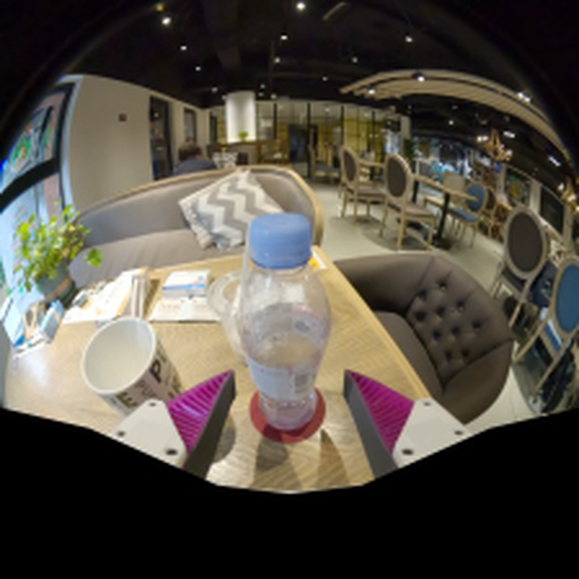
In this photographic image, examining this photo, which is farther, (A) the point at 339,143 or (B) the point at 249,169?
(A) the point at 339,143

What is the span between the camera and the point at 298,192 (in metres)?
1.094

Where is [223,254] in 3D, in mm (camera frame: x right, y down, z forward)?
(-317, -158, 1023)

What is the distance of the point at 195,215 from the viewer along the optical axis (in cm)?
112.3

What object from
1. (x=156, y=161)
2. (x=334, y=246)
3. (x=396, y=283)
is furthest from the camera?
(x=156, y=161)

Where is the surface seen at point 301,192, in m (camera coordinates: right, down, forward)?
(0.051, -0.484, 1.072)

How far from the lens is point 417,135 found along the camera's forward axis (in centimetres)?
455.4

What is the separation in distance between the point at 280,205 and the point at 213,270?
2.722ft

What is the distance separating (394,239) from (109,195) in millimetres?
3251

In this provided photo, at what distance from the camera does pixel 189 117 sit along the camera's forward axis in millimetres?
3827

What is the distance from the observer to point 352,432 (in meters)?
0.211

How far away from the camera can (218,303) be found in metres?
0.234

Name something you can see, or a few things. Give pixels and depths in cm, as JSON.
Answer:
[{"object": "table", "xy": [389, 350], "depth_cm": 31.1}]

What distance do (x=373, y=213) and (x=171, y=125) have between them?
416.4 centimetres

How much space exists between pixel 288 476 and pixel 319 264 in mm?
425

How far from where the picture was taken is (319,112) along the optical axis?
4.719 meters

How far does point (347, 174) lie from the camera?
8.415 ft
